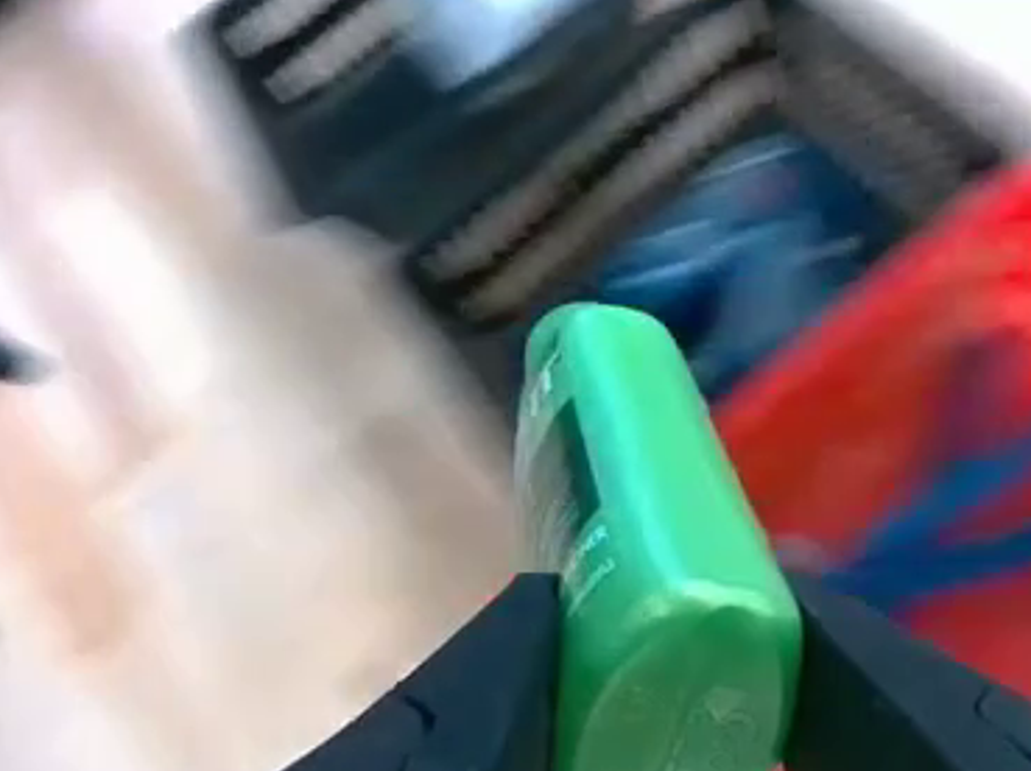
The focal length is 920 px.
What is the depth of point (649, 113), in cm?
28.2
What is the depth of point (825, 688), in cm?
8.5
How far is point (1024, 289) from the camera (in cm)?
24.5
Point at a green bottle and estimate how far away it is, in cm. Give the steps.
Pixel: (683, 627)
Endpoints: (564, 585), (772, 559)
Apparent size = sqrt((772 - 564)^2 + (585 - 559)^2) = 210 px
Actual size ≈ 2.1 cm
Depth = focal length * actual size / apparent size = 920 * 2.1 / 210 = 9.2 cm
